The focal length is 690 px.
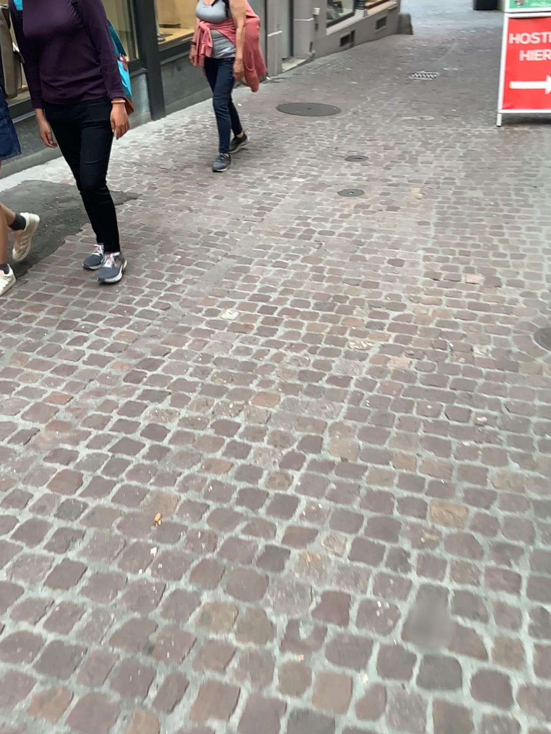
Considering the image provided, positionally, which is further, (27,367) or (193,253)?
(193,253)

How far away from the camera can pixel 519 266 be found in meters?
3.74

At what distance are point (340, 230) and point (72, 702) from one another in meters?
3.23

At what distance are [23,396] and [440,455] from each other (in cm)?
158

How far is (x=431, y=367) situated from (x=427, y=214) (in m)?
1.95

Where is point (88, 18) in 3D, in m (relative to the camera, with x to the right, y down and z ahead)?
(-0.85, -1.58, 3.09)

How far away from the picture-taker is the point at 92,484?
7.33 feet

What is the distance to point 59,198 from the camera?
4646 mm

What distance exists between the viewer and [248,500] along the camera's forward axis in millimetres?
2164

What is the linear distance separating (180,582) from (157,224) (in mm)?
2893

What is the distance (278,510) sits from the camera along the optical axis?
2.12 meters

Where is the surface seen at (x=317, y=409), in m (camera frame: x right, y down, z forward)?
(0.16, 0.16, 2.59)

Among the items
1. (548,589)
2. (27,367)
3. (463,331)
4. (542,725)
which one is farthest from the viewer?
(463,331)

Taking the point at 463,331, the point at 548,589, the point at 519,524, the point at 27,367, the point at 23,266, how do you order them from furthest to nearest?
the point at 23,266, the point at 463,331, the point at 27,367, the point at 519,524, the point at 548,589

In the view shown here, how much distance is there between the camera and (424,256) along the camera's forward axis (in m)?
3.88

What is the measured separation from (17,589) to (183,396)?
1.00 meters

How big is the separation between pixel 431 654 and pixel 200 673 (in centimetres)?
55

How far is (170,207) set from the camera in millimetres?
4576

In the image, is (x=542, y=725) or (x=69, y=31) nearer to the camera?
(x=542, y=725)

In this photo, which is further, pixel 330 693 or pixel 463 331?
pixel 463 331

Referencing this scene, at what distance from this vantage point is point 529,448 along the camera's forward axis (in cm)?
235

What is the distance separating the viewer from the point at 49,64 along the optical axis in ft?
10.3

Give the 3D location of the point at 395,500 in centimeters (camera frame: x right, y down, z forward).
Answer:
(37, 41, 215)
